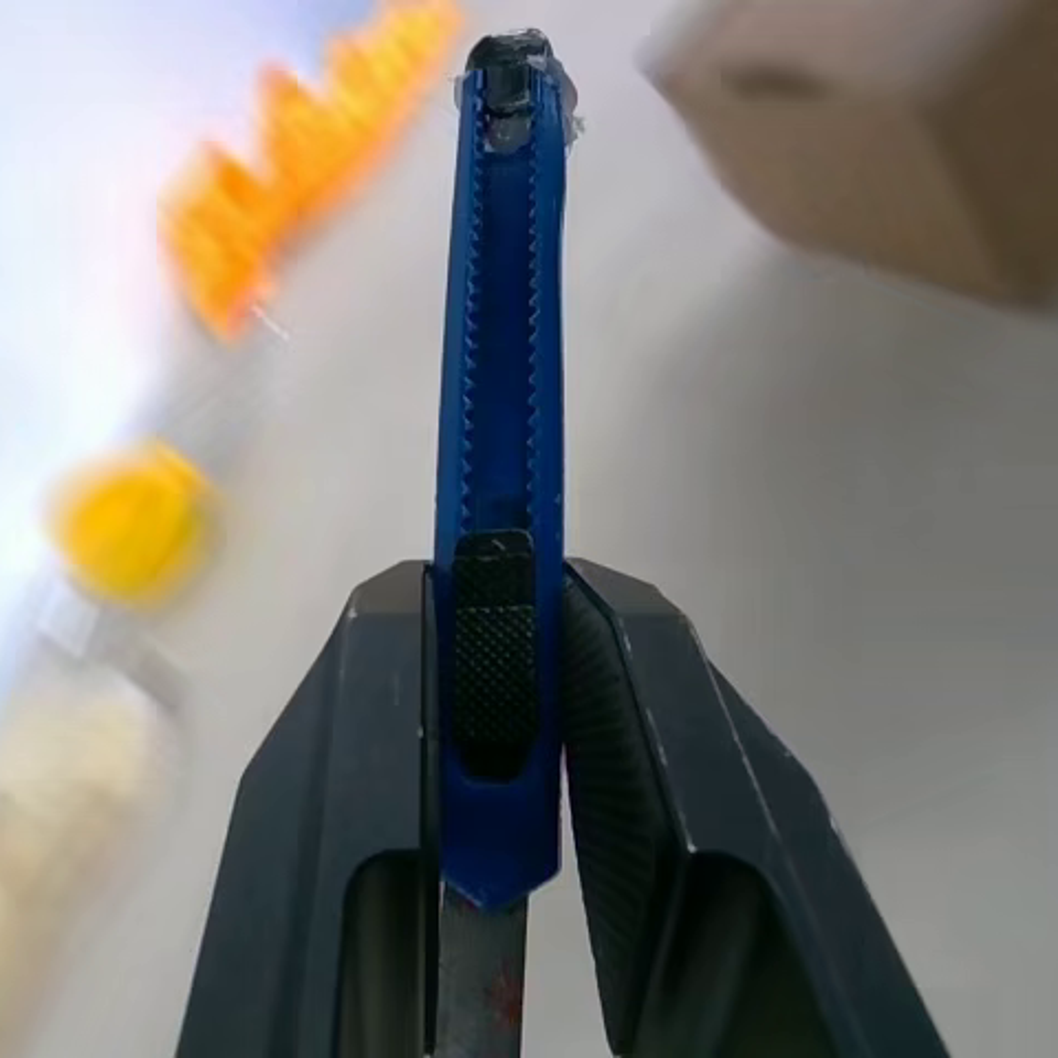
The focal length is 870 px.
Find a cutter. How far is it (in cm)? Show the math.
Location: (501, 419)
Opposite edges: (438, 467), (564, 470)
Size in pixels = sqrt((564 - 438)^2 + (470 - 467)^2) = 126 px
Real size: about 1.4 cm
Depth = focal length * real size / size in pixels = 870 * 1.4 / 126 = 9.7 cm
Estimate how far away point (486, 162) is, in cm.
11.5
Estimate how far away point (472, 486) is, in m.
0.097
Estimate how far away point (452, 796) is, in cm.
8.1
